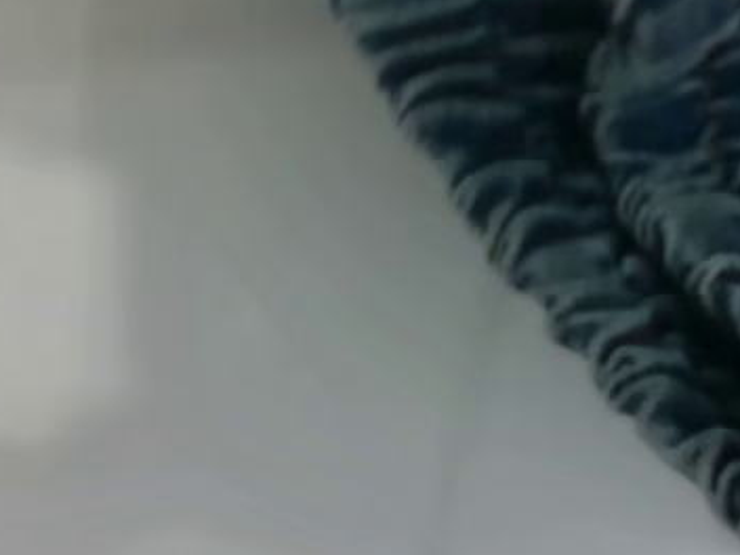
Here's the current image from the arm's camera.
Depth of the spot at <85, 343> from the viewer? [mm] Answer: 230
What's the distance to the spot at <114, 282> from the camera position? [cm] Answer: 22.9
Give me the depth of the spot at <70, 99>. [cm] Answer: 22.4
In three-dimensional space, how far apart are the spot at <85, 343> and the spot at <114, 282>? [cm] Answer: 1.2
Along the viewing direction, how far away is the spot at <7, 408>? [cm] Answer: 23.0
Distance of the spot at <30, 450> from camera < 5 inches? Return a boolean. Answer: false
